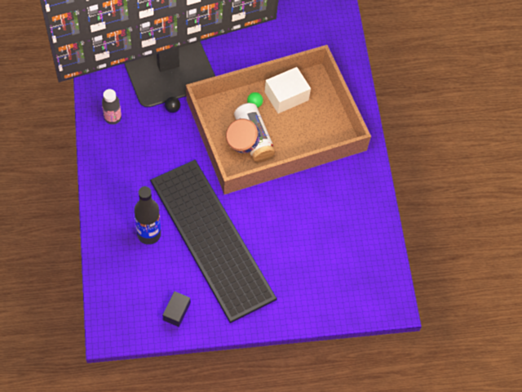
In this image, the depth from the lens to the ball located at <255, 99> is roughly 9.0ft.
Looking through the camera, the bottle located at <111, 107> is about 8.7ft away.
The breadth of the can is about 0.3ft.
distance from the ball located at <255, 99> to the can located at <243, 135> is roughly 0.5ft
